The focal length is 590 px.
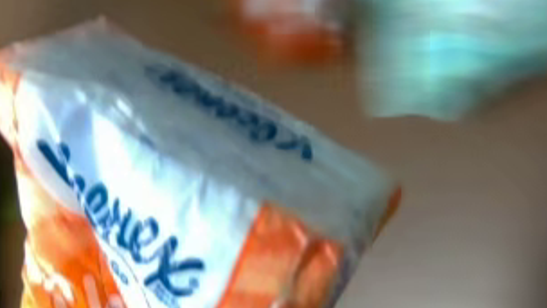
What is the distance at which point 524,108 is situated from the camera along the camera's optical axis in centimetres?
16.2

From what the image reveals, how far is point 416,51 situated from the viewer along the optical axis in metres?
0.153

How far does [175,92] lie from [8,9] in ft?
1.319

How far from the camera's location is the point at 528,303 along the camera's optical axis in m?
0.154

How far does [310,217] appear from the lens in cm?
6.4

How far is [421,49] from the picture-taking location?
0.152m

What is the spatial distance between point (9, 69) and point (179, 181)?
30 mm

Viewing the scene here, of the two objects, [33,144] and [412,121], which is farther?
[412,121]

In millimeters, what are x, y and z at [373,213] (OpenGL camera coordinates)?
(11, -7, -69)

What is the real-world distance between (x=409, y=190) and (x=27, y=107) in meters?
0.129

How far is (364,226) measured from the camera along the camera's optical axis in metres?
0.067

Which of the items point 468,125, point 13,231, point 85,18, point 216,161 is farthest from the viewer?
point 13,231

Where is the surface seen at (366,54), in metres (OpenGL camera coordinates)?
(0.029, 0.032, -0.199)

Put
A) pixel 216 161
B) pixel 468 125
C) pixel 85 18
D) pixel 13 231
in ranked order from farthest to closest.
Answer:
pixel 13 231, pixel 85 18, pixel 468 125, pixel 216 161

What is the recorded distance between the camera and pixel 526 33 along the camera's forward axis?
135 millimetres

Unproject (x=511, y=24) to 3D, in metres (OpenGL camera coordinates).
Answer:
(0.051, 0.028, -0.136)

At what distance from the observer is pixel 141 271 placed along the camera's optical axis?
0.229ft

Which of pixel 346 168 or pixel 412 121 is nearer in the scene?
pixel 346 168

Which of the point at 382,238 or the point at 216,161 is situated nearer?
the point at 216,161

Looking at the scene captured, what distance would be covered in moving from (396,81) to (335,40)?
0.098ft

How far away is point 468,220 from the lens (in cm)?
16.8
